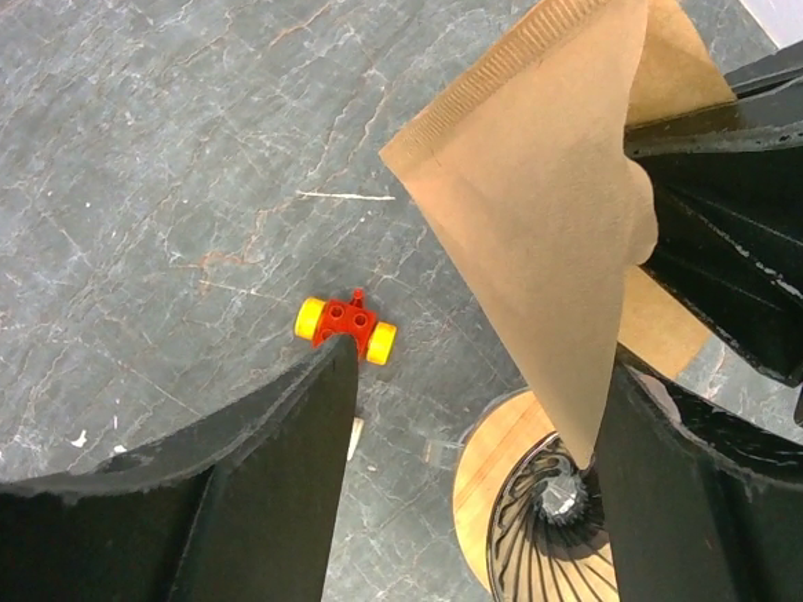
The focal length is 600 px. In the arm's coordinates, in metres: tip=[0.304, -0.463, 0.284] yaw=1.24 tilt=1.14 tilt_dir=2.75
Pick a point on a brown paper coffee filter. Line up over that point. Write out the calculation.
Brown paper coffee filter: at (513, 168)
Spot straight below the gripper: (419, 397)
Gap right in the image ≈ 0.007 m
Gap up in the image ≈ 0.037 m
Image right, in the arm's axes = (cos(yaw), sin(yaw)) = (cos(1.24), sin(1.24)) = (0.325, 0.946)
Image up, in the arm's axes = (-sin(yaw), cos(yaw)) = (-0.946, 0.325)
Move = gap right × image right + gap up × image up = 0.007 × (0.325, 0.946) + 0.037 × (-0.946, 0.325) = (-0.033, 0.019) m
New position = tip + move = (0.304, -0.463) + (-0.033, 0.019) = (0.271, -0.444) m
Distance to move = √((-0.033)² + 0.019²) = 0.038 m
Already lined up (within 0.02 m)? 0.038 ≥ 0.02, so no
